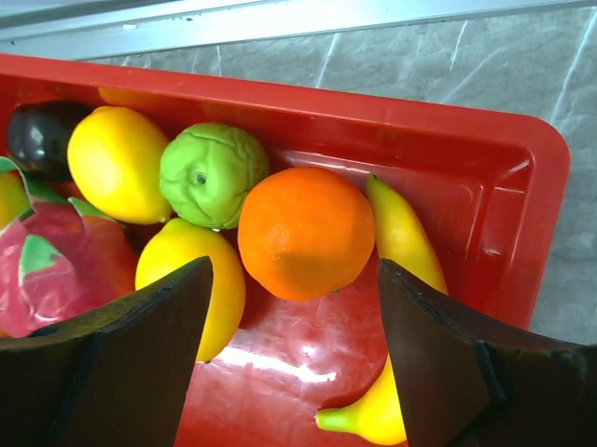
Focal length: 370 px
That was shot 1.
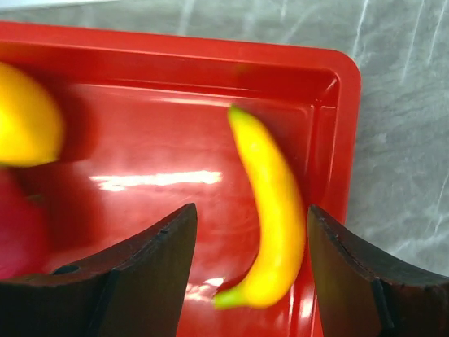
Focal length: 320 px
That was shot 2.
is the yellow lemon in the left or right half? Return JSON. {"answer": "left"}
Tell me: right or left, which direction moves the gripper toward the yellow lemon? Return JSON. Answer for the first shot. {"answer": "left"}
